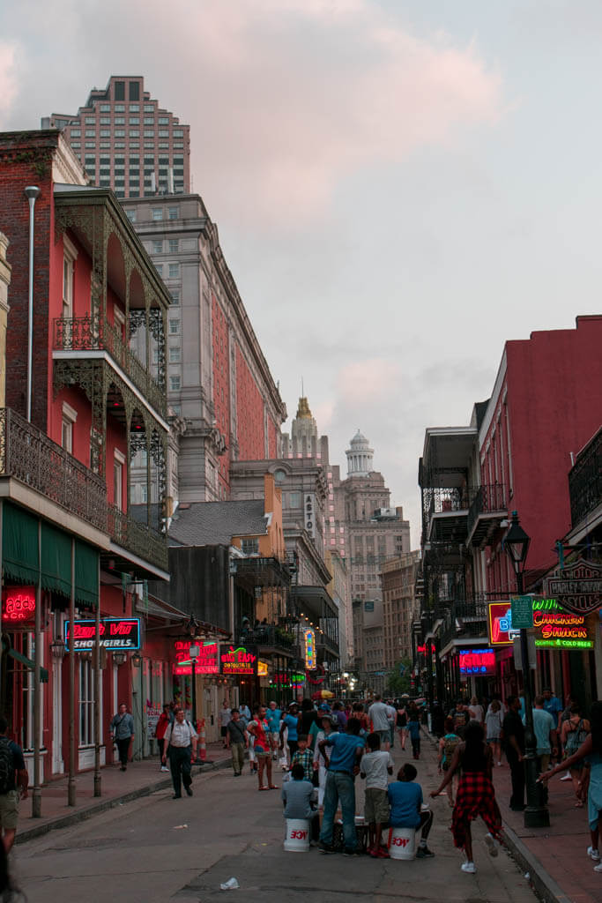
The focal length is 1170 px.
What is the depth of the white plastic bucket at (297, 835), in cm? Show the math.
Edges: (296, 819), (296, 852)
Real span ~ 36.4 cm
Span in pixels = 852 - 819 = 33 px
Depth = focal length * real span / span in pixels = 1170 * 36.4 / 33 = 1290.5 cm
